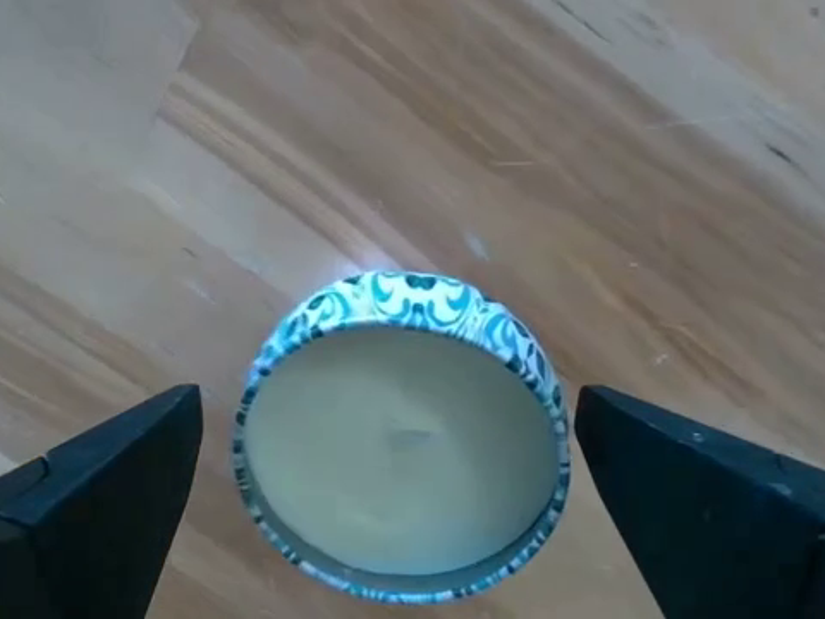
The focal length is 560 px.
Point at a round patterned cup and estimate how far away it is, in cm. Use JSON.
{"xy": [411, 301], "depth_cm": 9.8}
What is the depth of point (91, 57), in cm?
11.8
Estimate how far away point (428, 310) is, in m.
0.097
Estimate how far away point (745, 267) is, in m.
0.111
